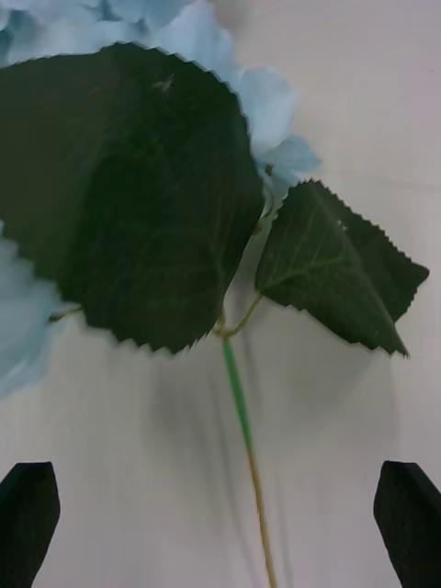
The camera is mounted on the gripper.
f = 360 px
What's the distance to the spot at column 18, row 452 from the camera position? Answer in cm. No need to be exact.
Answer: About 16 centimetres.
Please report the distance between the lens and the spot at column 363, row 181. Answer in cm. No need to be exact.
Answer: About 20 centimetres.
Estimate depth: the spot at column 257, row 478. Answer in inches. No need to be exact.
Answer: About 7 inches.
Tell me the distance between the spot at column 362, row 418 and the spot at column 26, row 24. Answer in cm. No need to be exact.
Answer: About 23 centimetres.
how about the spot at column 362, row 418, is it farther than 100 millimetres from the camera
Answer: Yes.
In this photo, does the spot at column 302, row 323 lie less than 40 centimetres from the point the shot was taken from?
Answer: Yes.
